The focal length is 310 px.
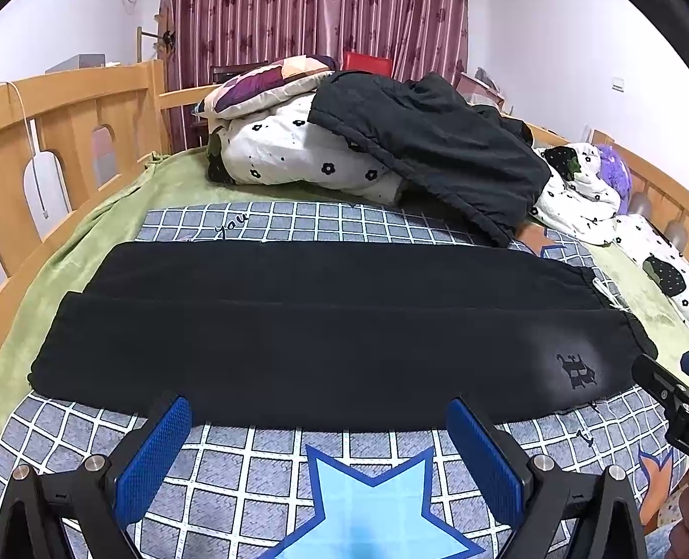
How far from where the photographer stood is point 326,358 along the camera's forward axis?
291 millimetres

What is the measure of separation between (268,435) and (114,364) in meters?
0.187

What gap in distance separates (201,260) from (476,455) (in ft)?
1.399

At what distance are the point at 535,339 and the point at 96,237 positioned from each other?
30.38 inches

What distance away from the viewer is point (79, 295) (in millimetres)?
304

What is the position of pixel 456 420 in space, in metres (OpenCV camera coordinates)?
(0.043, 0.052, 0.101)

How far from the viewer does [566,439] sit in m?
0.243

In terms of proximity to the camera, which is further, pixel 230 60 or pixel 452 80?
pixel 452 80

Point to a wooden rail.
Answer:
(24, 127)

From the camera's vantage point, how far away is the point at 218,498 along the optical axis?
18.1cm

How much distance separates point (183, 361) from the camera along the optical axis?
0.272 meters

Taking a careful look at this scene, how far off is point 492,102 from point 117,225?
2333mm

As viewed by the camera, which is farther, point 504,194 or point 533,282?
point 504,194

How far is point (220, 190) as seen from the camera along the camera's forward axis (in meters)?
0.678

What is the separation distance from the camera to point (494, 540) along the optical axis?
16.4cm

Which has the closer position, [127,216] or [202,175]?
[127,216]

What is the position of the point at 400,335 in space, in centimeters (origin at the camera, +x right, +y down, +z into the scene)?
(6.0, 5.8, 31.9)

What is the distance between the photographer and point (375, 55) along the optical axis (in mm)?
1876
